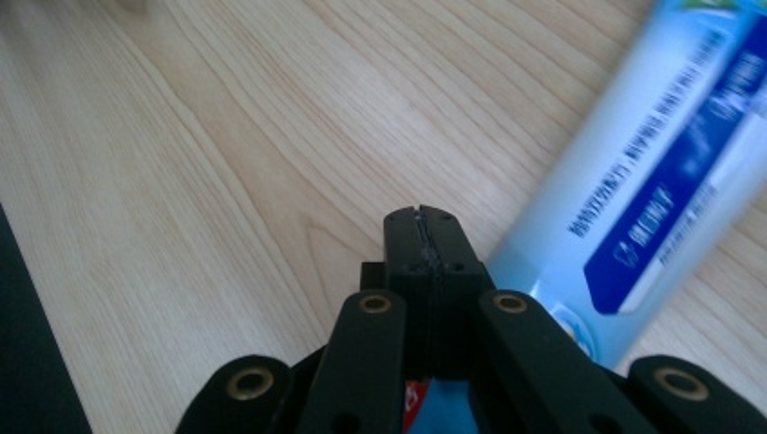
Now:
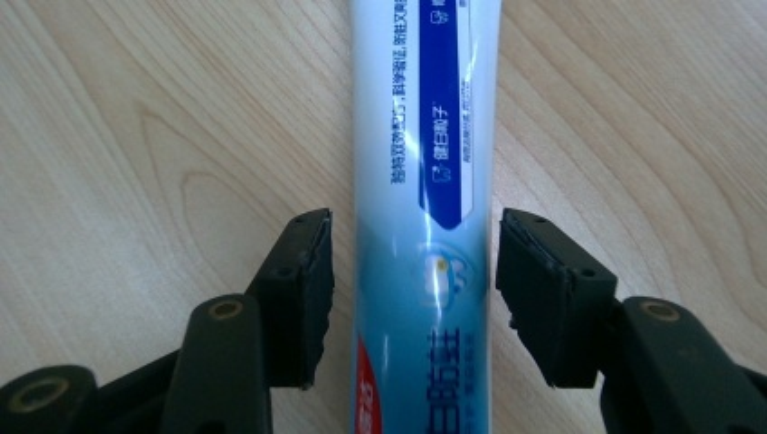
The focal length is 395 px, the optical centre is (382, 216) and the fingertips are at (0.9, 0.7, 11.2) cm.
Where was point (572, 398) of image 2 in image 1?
out of view
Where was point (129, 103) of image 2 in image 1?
[294, 216]
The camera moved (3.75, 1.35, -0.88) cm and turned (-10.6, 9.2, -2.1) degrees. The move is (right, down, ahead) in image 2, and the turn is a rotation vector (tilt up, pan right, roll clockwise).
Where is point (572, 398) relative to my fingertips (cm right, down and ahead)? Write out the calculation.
Same point in image 1: out of view, so can't triangulate
Depth ≈ 12.5 cm
Right of the camera = (x - centre x) * depth / focal length = (572 - 382) * 12.5 / 395 = 6.0 cm
Down from the camera = (y - centre y) * depth / focal length = (398 - 216) * 12.5 / 395 = 5.8 cm
Offset = (right, down, depth) - fingertips = (6.0, 5.8, 12.5) - (0.9, 0.7, 11.2) = (5.1, 5.1, 1.3) cm
Between the fingers? no
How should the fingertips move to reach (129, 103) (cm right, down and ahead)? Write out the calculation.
Same point in image 1: (294, 216)
Lens distortion: small
Corrected for the turn = (294, 216) rotated by (10.6, -9.2, 2.1) degrees = (223, 135)
Shift in x = 223 - 129 = 94 px
Pixels from centre = 223 - 382 = -159 px
Depth = (focal length * move right - pixels from centre * move ahead) / shift = (395 * 3.75 - (-159) * (-0.88)) / 94 = (1481.25 - 139.92) / 94 = 1341.33 / 94 = 14.3 cm
Right of the camera = (x - centre x) * depth / focal length = (129 - 382) * 14.3 / 395 = -9.2 cm
Down from the camera = (y - centre y) * depth / focal length = (103 - 216) * 14.3 / 395 = -4.1 cm
Offset = (right, down, depth) - fingertips = (-9.2, -4.1, 14.3) - (0.9, 0.7, 11.2) = (-10.1, -4.8, 3.1) cm
Between the fingers? no
